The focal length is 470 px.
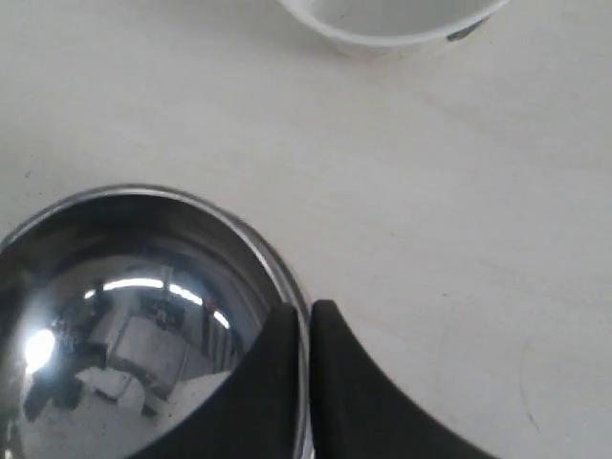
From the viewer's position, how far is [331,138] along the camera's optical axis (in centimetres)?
25.5

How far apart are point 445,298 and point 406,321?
0.067ft

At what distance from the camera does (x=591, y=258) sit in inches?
8.16

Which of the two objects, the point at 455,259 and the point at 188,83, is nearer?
the point at 455,259

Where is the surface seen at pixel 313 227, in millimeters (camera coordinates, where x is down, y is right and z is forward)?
(9, 4, 242)

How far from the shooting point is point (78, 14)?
1.074 feet

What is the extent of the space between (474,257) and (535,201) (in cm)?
3.8

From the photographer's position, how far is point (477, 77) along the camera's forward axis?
0.24m

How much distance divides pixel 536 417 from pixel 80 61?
32.6cm

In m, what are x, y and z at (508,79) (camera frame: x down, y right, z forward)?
(-0.066, 0.103, 0.241)

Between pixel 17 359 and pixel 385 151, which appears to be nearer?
pixel 17 359

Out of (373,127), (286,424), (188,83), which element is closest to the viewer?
(286,424)

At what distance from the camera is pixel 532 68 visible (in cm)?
23.9

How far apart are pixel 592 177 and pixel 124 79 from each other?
26.8cm

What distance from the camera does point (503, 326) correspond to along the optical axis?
0.21 metres

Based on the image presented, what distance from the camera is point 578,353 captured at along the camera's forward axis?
0.20m

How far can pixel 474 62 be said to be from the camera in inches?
9.76
